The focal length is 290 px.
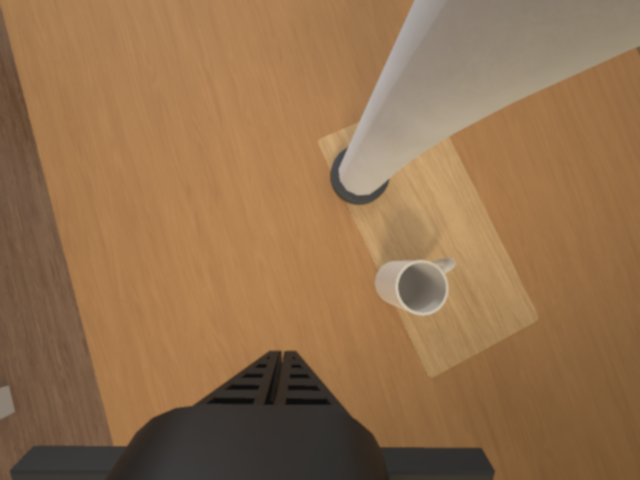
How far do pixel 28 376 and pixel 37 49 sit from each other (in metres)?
1.421

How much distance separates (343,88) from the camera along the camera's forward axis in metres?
0.461

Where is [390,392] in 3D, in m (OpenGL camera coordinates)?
(0.105, -0.227, -0.426)

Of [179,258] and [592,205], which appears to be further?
[592,205]

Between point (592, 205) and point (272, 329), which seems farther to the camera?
point (592, 205)

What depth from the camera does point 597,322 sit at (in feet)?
1.515

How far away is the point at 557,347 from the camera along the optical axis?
1.486 ft

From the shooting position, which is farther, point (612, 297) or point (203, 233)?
point (612, 297)

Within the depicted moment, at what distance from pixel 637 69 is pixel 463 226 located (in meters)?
0.440

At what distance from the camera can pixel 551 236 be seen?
468 mm

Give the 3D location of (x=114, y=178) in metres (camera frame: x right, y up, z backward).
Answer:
(-0.302, 0.090, -0.421)

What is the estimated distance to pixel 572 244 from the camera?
47.0 centimetres

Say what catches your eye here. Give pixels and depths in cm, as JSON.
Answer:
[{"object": "mug", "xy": [415, 284], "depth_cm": 43.8}]

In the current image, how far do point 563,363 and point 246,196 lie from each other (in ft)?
1.836

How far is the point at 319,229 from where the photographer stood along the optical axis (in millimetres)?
439

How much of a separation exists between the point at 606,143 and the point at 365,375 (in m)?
0.563

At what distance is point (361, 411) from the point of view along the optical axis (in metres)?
0.421

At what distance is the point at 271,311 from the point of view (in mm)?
423
